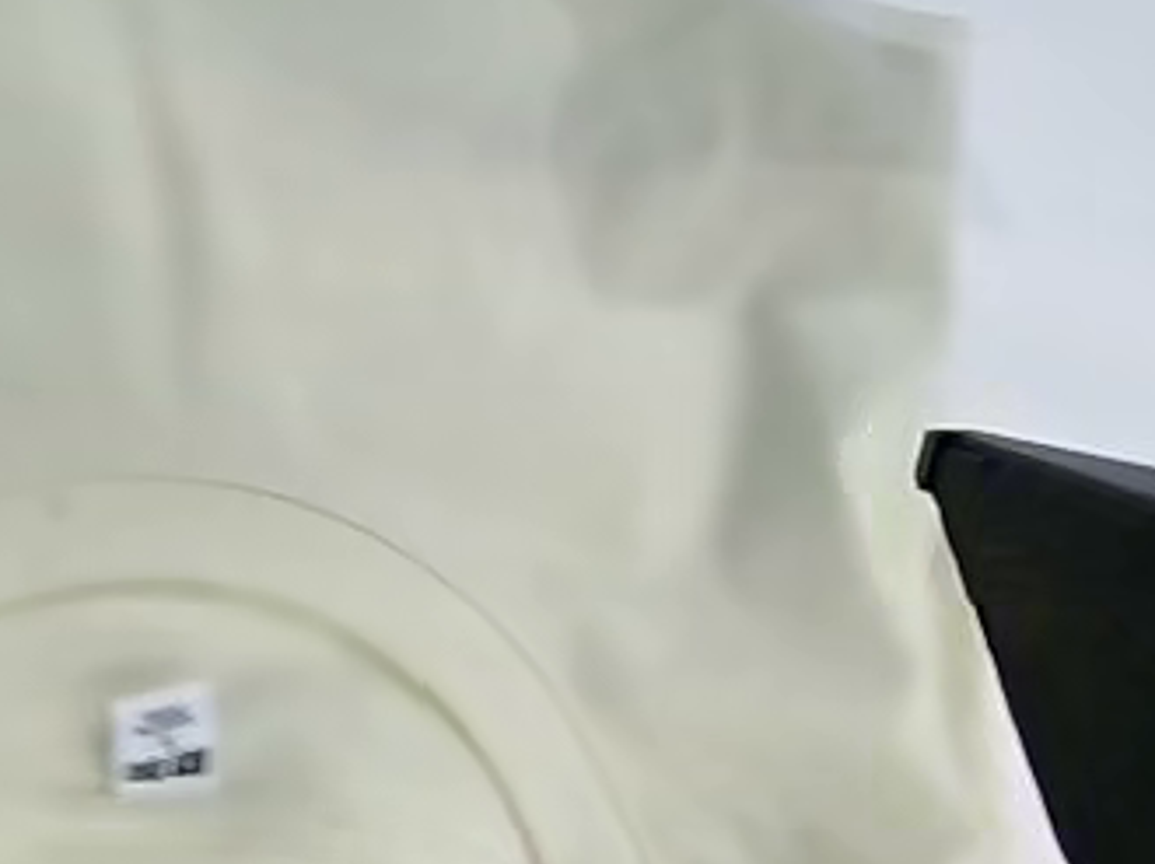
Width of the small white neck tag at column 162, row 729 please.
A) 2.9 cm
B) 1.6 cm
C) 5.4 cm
B) 1.6 cm
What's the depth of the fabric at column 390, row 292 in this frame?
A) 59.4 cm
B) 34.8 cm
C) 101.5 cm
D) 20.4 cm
D) 20.4 cm
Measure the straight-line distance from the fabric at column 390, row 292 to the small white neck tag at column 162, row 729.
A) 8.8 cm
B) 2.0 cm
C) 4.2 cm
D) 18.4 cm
A) 8.8 cm
